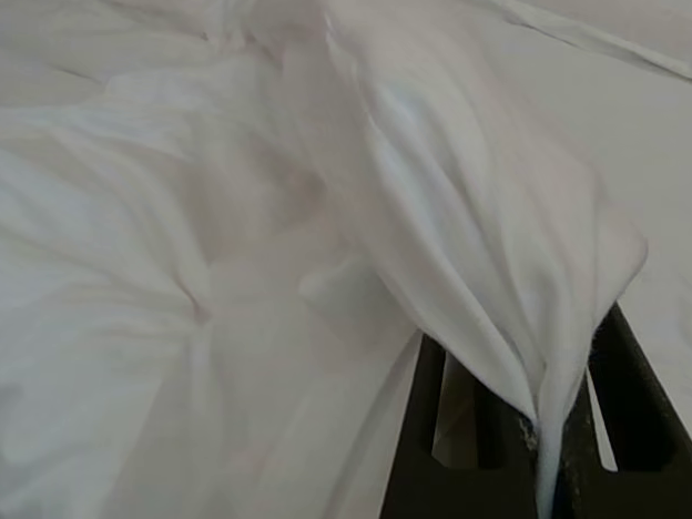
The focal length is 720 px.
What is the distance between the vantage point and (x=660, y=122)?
2.661ft

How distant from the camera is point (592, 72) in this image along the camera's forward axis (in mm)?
926

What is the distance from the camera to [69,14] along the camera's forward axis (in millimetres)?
1257

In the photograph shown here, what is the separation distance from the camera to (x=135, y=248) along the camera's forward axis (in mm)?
491

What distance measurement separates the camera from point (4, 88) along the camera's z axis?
106.7cm

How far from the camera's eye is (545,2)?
40.82 inches

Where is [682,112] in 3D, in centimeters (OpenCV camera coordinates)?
(40.4, -17.9, 81.8)

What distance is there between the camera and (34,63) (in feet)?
3.70

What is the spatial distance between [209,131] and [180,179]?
2.23 inches

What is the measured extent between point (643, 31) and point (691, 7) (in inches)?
2.71

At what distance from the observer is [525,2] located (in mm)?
1061

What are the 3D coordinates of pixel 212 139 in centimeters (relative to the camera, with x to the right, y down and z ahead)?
(-10.0, -9.2, 57.5)

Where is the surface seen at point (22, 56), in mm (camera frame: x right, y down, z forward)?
(-473, -301, 1162)

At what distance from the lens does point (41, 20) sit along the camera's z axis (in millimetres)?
1260
